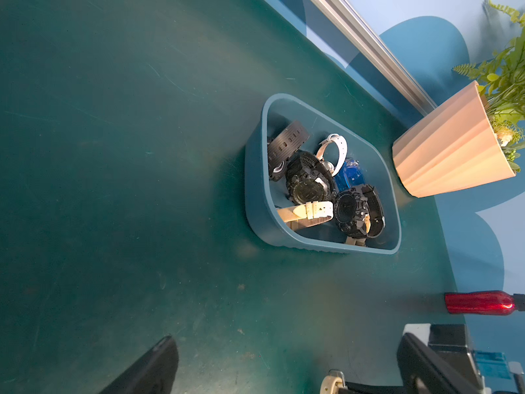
<question>How far do I shift left or right to line up with the cream-strapped watch at 306,215? A rough figure will do.</question>
<answer>2 cm to the right</answer>
<question>what's the forward distance to the cream-strapped watch at 306,215 from the fingertips along the approach axis
A rough figure will do.</question>
<answer>Around 14 cm</answer>
